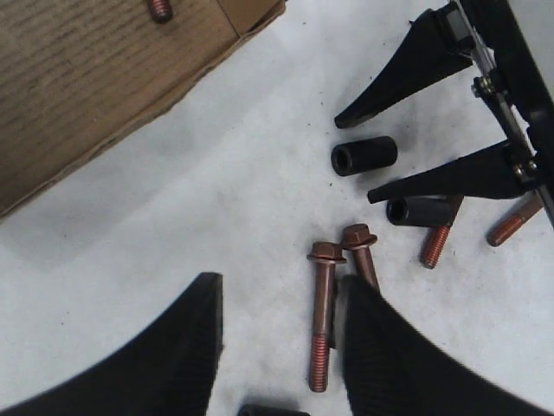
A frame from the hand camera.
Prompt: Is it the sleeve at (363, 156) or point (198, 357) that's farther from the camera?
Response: the sleeve at (363, 156)

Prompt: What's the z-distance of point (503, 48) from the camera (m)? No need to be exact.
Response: 0.16 m

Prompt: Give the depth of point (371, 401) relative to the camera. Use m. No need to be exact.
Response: 0.09 m

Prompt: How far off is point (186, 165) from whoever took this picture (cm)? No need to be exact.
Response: 19 cm

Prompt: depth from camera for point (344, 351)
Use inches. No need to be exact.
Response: 4 in

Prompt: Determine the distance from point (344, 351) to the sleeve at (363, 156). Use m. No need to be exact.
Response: 0.13 m

